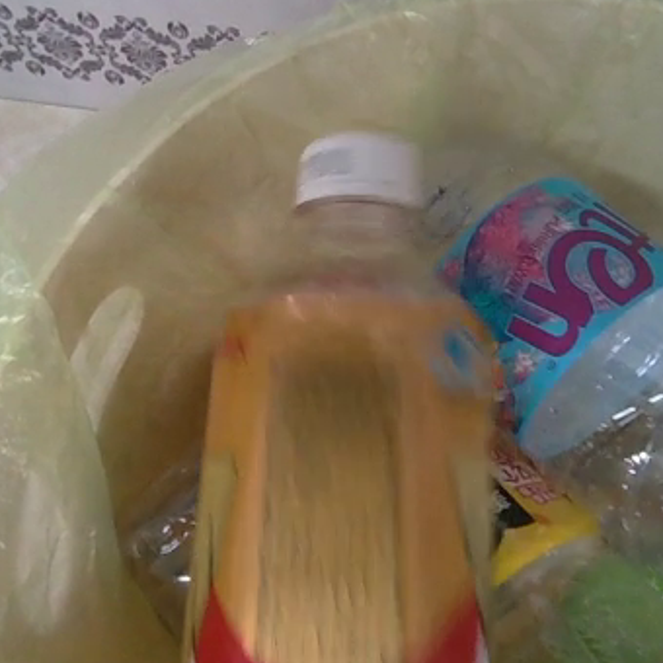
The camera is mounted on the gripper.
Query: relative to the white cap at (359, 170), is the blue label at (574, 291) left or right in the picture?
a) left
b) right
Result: b
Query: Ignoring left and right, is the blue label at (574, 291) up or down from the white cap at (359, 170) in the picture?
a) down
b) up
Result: a
